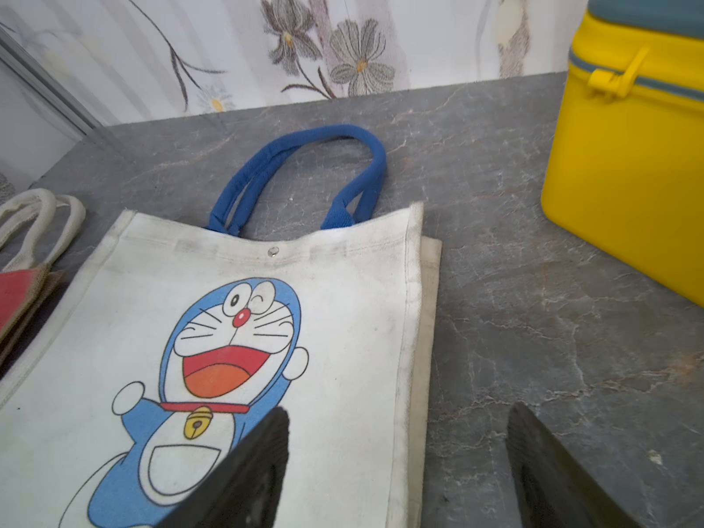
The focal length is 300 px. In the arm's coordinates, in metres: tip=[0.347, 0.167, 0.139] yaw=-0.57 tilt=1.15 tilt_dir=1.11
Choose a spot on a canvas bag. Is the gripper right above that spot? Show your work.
Canvas bag: at (334, 292)
Where the gripper would land: (436, 469)
Offset right in the picture ~ -0.074 m
Offset up in the picture ~ 0.114 m
Picture right, in the arm's axes = (cos(yaw), sin(yaw)) = (cos(-0.57), sin(-0.57)) = (0.842, -0.540)
Picture up, in the arm's axes = (-sin(yaw), cos(yaw)) = (0.540, 0.842)
Move = offset right * picture right + offset up * picture up = -0.074 * (0.842, -0.540) + 0.114 * (0.540, 0.842) = (-0.001, 0.136) m
Goal = tip + move = (0.347, 0.167) + (-0.001, 0.136) = (0.346, 0.303) m
Length of the move = sqrt((-0.001)**2 + 0.136**2) = 0.136 m
Lined up (within 0.02 m)? 0.136 >= 0.02, so no
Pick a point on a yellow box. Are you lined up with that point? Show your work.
Yellow box: at (677, 180)
Where the gripper would land: (436, 469)
Offset right in the picture ~ 0.152 m
Offset up in the picture ~ 0.117 m
Picture right, in the arm's axes = (cos(yaw), sin(yaw)) = (cos(-0.57), sin(-0.57)) = (0.842, -0.540)
Picture up, in the arm's axes = (-sin(yaw), cos(yaw)) = (0.540, 0.842)
Move = offset right * picture right + offset up * picture up = 0.152 * (0.842, -0.540) + 0.117 * (0.540, 0.842) = (0.191, 0.016) m
Goal = tip + move = (0.347, 0.167) + (0.191, 0.016) = (0.538, 0.183) m
Length of the move = sqrt(0.191**2 + 0.016**2) = 0.192 m
Lined up (within 0.02 m)? 0.192 >= 0.02, so no
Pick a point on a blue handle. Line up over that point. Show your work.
Blue handle: at (249, 180)
Where the gripper would land: (436, 469)
Offset right in the picture ~ -0.209 m
Offset up in the picture ~ 0.280 m
Picture right, in the arm's axes = (cos(yaw), sin(yaw)) = (cos(-0.57), sin(-0.57)) = (0.842, -0.540)
Picture up, in the arm's axes = (-sin(yaw), cos(yaw)) = (0.540, 0.842)
Move = offset right * picture right + offset up * picture up = -0.209 * (0.842, -0.540) + 0.280 * (0.540, 0.842) = (-0.025, 0.349) m
Goal = tip + move = (0.347, 0.167) + (-0.025, 0.349) = (0.322, 0.516) m
Length of the move = sqrt((-0.025)**2 + 0.349**2) = 0.350 m
Already lined up (within 0.02 m)? 0.350 >= 0.02, so no
